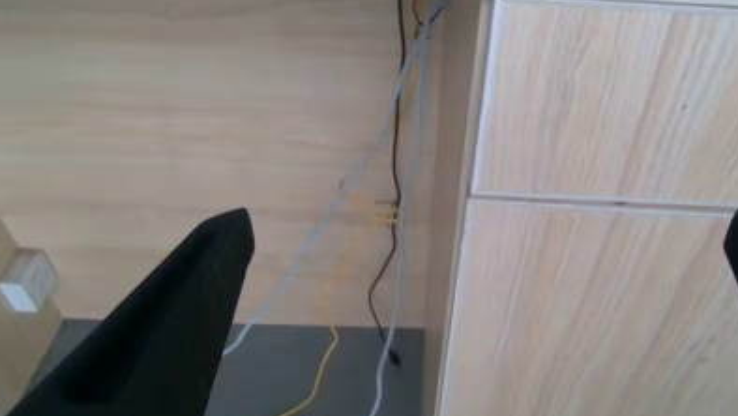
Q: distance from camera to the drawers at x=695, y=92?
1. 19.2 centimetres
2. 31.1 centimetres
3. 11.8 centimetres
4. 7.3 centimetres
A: 2
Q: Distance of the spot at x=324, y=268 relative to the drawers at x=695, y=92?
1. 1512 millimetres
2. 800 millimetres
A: 2
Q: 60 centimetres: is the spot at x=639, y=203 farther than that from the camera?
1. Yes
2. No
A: 2
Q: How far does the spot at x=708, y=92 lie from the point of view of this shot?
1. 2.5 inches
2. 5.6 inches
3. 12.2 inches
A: 3
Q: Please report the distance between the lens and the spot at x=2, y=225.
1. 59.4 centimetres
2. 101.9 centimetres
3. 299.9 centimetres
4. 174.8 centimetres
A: 2
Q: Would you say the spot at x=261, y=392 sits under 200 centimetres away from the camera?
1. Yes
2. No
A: 1
